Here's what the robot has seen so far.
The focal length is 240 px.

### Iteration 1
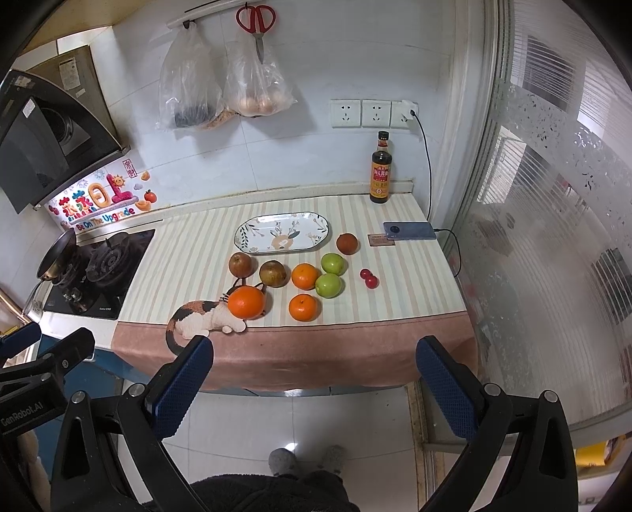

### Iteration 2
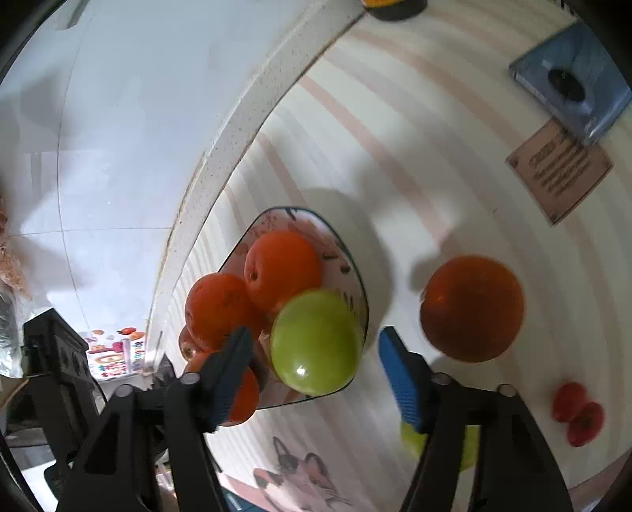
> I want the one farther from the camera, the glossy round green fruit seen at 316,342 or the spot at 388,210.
the spot at 388,210
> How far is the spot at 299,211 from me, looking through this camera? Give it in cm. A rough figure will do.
17 centimetres
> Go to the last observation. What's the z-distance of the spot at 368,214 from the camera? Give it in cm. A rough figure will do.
17 centimetres
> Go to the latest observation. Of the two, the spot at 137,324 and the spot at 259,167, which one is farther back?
the spot at 137,324
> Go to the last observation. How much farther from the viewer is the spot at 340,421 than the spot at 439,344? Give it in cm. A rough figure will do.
9 centimetres
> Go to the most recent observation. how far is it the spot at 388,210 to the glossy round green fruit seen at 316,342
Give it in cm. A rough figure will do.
10 centimetres
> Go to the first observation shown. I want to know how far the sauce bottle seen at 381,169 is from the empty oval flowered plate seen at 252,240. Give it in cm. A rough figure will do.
44 centimetres
